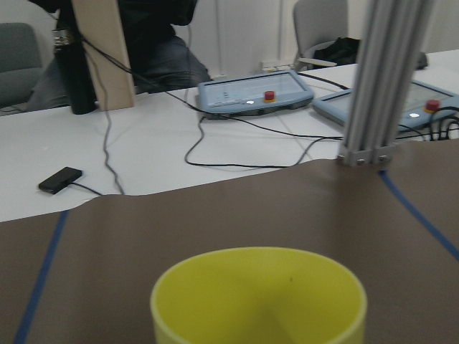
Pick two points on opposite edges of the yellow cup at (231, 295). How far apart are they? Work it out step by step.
Actual size ≈ 7.5 cm
Edges: (151, 295), (365, 295)
Size in the image = 365 - 151 = 214 px
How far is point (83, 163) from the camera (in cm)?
70.7
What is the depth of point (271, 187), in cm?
42.8
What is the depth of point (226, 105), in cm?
82.6
